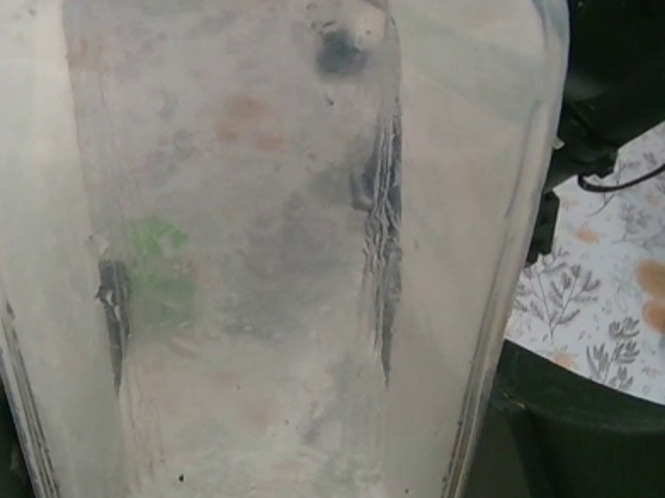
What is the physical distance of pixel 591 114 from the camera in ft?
0.935

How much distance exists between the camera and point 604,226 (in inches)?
25.03

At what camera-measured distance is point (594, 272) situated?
0.601 metres

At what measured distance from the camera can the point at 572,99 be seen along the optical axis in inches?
10.67

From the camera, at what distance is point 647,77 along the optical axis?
0.876 feet

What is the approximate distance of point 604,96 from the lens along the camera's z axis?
0.270m

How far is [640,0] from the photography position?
23.8cm

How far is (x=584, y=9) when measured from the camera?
0.232 m

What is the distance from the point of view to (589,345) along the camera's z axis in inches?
21.82

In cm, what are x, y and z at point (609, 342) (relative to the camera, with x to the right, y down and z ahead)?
(21.5, 7.2, 56.0)
